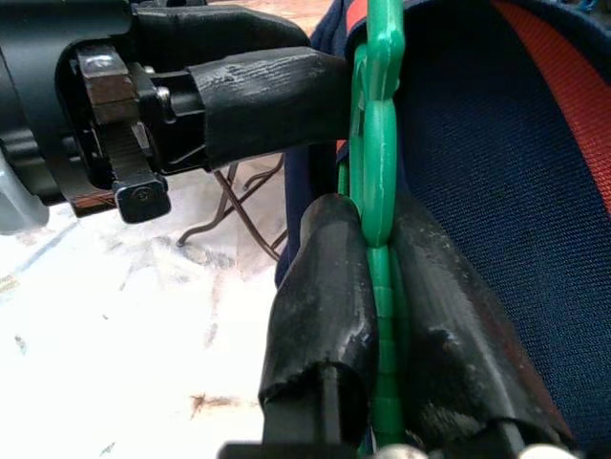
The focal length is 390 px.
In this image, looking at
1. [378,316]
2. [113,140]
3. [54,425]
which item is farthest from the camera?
[54,425]

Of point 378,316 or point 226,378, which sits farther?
point 226,378

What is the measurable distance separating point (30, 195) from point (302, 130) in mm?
71

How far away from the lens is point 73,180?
0.095 m

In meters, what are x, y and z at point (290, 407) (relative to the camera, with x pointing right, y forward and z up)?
(-0.002, 0.062, -0.029)

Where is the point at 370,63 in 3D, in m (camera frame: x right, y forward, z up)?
(0.011, 0.065, 0.028)

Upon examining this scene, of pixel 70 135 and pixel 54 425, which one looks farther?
pixel 54 425

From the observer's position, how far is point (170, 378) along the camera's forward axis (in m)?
0.907

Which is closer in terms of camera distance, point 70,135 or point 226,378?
point 70,135

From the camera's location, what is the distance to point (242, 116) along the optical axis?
9.5 centimetres

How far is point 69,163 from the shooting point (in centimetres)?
9.3

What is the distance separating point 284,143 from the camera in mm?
105

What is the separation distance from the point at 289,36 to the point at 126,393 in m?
0.972

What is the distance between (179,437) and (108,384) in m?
0.217

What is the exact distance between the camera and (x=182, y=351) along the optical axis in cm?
93.7

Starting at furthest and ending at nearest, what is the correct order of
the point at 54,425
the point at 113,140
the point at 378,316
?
the point at 54,425
the point at 113,140
the point at 378,316

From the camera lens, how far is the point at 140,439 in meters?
0.841

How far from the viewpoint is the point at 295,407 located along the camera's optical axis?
6.1 centimetres

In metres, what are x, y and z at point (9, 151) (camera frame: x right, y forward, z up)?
(-0.068, 0.088, 0.017)

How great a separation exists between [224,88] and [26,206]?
0.057 metres

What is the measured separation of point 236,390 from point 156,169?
0.883 metres

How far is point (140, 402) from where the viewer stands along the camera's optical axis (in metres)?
0.884
